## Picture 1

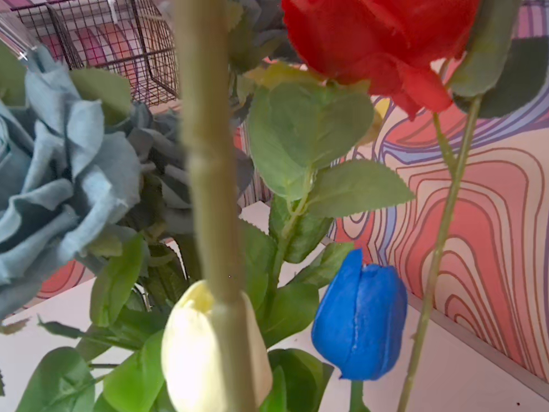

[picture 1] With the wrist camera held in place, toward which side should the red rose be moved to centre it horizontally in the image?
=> Left.
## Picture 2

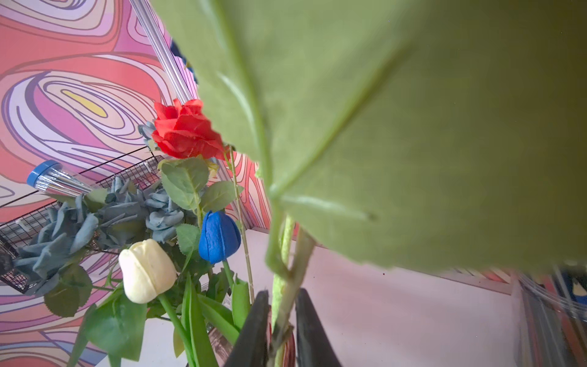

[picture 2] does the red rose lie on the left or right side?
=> Left.
